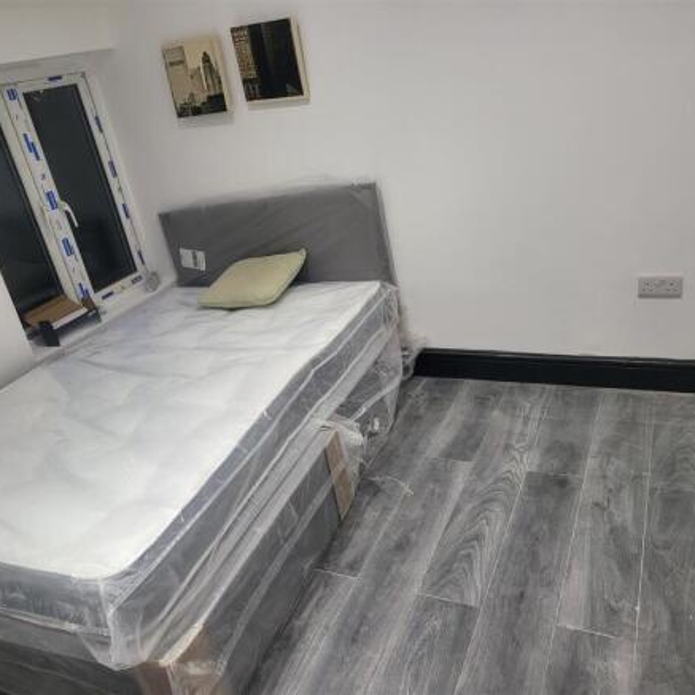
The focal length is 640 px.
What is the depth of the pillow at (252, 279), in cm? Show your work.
Edge pixels: (198, 303), (306, 251)
True span ~ 53.3 cm
Span in pixels = sqrt((306 - 198)**2 + (303 - 251)**2) = 120 px
Depth = focal length * true span / span in pixels = 640 * 53.3 / 120 = 284.3 cm
